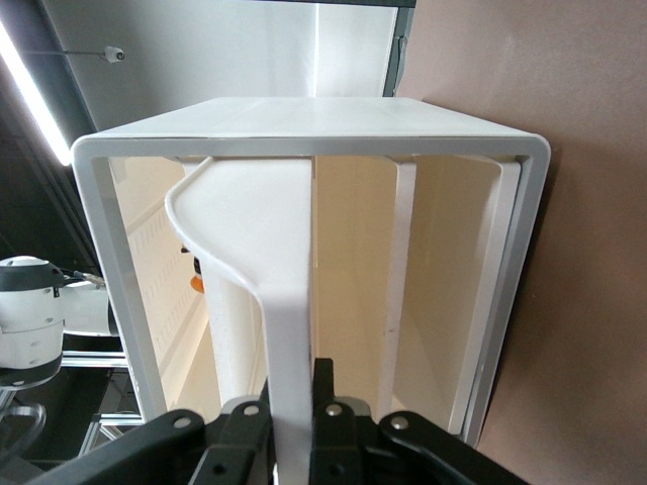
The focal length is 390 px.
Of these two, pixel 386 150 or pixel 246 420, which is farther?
pixel 386 150

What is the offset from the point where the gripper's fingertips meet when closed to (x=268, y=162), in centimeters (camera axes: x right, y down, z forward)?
(-2.5, -11.3, 7.0)

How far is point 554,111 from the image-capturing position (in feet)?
0.818

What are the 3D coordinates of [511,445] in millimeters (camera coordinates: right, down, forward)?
(139, 150, 294)

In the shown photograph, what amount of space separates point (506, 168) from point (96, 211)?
26.2 centimetres

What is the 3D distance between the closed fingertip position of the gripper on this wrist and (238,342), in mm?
132

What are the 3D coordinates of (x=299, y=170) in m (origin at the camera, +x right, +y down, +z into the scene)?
(-0.015, -0.042, 0.214)

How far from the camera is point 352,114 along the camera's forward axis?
0.327m

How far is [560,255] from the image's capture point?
0.793ft

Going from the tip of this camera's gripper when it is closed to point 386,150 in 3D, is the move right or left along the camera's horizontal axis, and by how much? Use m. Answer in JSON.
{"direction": "right", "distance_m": 0.046}

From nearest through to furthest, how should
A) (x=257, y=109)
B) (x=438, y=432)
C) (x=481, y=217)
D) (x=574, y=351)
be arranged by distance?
(x=438, y=432), (x=574, y=351), (x=481, y=217), (x=257, y=109)

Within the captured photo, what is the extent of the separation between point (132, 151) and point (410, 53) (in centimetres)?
50.9

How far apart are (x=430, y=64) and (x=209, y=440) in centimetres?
52.3

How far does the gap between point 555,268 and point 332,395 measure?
0.187 m

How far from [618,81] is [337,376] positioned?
331 millimetres

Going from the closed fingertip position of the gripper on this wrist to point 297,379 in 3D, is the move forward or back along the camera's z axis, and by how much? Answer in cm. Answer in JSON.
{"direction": "back", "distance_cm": 5.9}

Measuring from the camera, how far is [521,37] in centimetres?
28.9

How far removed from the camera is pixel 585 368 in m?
0.218

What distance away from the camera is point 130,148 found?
0.228 metres

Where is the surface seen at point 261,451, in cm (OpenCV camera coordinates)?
(-1.6, 5.1, 9.7)

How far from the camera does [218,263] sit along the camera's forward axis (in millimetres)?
111

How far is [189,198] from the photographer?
161 mm

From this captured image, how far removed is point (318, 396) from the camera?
0.130 m

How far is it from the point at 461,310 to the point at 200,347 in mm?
273

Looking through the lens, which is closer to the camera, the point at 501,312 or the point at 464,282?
the point at 501,312

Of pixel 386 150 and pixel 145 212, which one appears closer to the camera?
pixel 386 150

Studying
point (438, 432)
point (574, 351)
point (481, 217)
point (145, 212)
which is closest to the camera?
point (438, 432)
